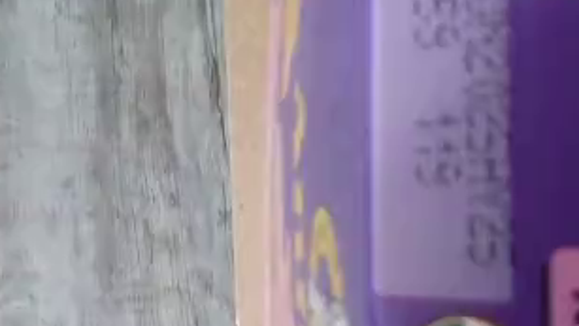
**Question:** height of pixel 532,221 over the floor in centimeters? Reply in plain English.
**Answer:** It's 27.5 cm up.

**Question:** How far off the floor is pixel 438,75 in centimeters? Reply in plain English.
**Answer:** It's 27.4 cm up.

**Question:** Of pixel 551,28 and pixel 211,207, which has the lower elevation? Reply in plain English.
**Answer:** It's pixel 211,207.

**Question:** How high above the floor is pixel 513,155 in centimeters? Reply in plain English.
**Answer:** It's 27.5 cm up.

